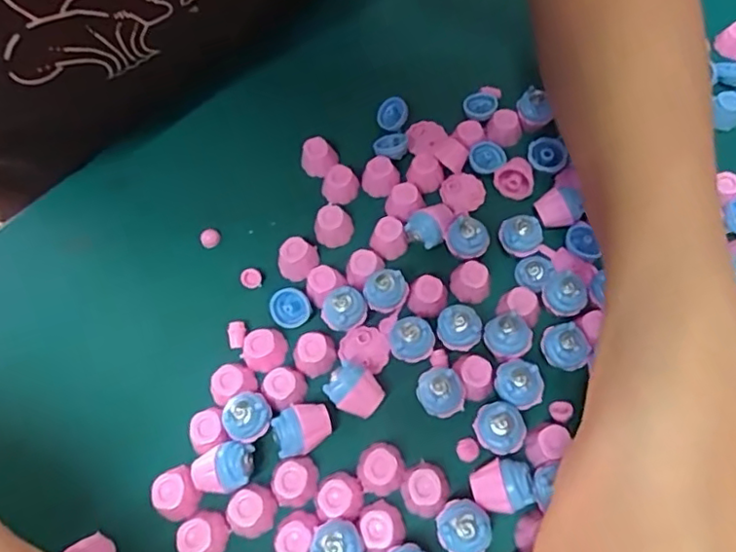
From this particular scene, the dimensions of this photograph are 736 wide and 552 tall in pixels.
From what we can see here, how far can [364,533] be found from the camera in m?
0.246

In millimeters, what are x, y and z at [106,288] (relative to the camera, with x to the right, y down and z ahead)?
(-137, 5, 318)

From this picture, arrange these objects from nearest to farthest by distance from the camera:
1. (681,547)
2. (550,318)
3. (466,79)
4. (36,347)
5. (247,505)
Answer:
(681,547), (247,505), (550,318), (36,347), (466,79)

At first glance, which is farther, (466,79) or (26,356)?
(466,79)

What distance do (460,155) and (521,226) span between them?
5.4cm

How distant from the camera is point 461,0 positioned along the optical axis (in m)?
0.358

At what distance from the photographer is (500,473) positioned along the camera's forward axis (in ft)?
0.806

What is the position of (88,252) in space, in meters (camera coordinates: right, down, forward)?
(-0.150, -0.014, 0.322)

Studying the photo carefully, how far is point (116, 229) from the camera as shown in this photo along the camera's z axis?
32.8 centimetres

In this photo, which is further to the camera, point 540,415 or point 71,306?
point 71,306

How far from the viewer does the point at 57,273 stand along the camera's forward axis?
0.318m

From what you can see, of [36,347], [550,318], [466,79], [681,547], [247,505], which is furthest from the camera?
[466,79]

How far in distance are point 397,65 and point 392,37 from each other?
23 millimetres

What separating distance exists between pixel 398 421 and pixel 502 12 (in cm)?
24.7

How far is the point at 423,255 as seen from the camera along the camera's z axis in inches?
11.78

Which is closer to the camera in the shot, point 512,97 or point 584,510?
point 584,510

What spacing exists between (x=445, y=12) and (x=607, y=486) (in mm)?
294

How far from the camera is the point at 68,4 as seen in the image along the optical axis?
0.223 meters

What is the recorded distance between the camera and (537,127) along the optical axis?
1.045 ft

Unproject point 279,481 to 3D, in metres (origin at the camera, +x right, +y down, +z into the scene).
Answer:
(-0.036, 0.083, 0.254)

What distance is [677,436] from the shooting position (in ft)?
0.533

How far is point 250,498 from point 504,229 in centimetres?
16.4

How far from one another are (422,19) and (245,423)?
264 mm
